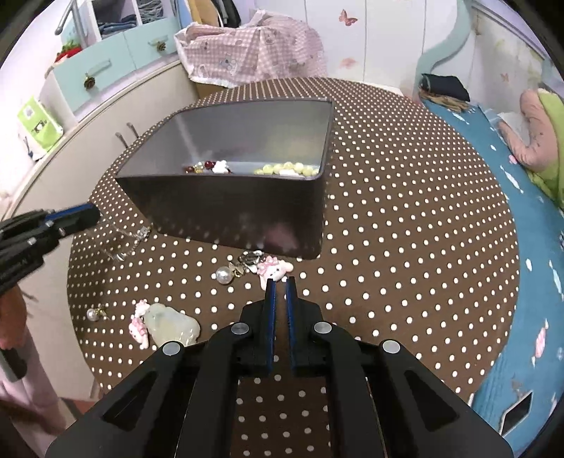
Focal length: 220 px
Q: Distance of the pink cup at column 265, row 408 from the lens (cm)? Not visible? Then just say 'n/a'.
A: n/a
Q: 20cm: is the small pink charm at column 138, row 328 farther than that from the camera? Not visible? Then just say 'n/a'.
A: no
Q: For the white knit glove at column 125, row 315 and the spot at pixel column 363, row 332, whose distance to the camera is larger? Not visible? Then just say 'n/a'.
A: n/a
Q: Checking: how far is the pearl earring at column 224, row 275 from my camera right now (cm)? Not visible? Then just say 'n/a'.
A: 13.9cm
